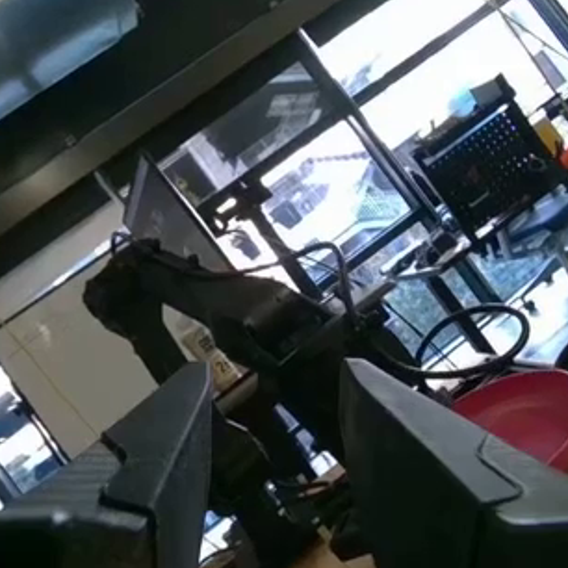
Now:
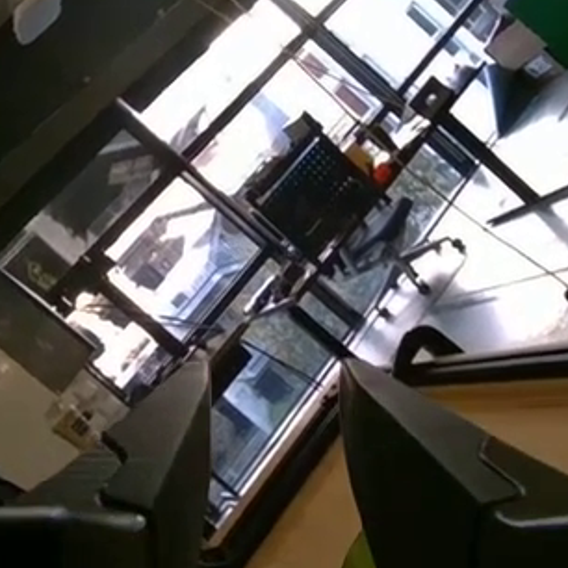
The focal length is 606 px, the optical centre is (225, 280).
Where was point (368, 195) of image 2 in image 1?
[549, 178]
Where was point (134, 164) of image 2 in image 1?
[297, 99]
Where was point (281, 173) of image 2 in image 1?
[457, 136]
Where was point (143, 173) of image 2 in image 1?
[305, 110]
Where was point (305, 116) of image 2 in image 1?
[499, 78]
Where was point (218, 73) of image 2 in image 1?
[410, 16]
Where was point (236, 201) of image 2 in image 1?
[399, 157]
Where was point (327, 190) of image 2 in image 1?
[503, 163]
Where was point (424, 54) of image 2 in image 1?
out of view
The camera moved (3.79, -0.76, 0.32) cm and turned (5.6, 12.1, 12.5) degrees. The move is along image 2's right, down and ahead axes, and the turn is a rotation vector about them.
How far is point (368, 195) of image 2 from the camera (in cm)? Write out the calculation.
Match in image 1: (549, 178)
Lens distortion: small
With the camera's turn undone = (549, 178) rotated by (-5.6, -12.1, -12.5) degrees = (376, 195)
Shift in x = 376 - 368 = 8 px, too small to triangulate
Depth ≈ 258.0 cm
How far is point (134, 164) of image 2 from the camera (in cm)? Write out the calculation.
Match in image 1: (297, 99)
Lens distortion: small
With the camera's turn undone = (297, 99) rotated by (-5.6, -12.1, -12.5) degrees = (135, 164)
Shift in x = 135 - 134 = 1 px, too small to triangulate
Depth ≈ 366.0 cm
